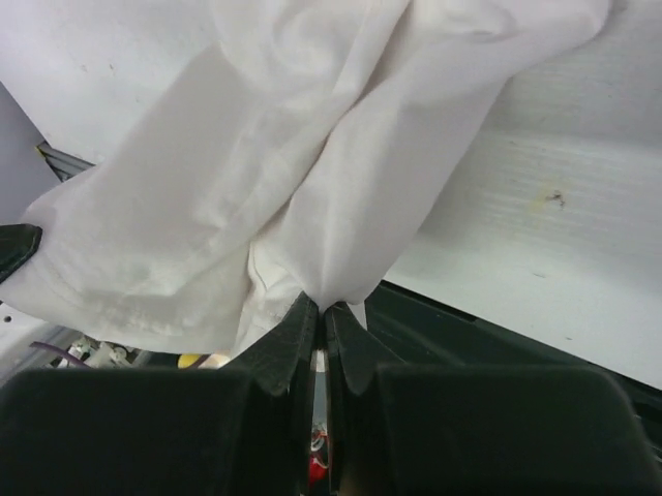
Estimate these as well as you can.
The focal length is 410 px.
### How far are the point at (x=256, y=63) and the point at (x=16, y=38) from each other? Give it in mm.
380 mm.

### quick q: the point at (x=16, y=38) farther from cam than the point at (x=97, y=256)?
Yes.

### Who is nearer to the camera, the point at (x=370, y=87) or the point at (x=220, y=56)?
The point at (x=370, y=87).

### Report the depth value at the point at (x=359, y=220). Give it in mm.
132 mm.

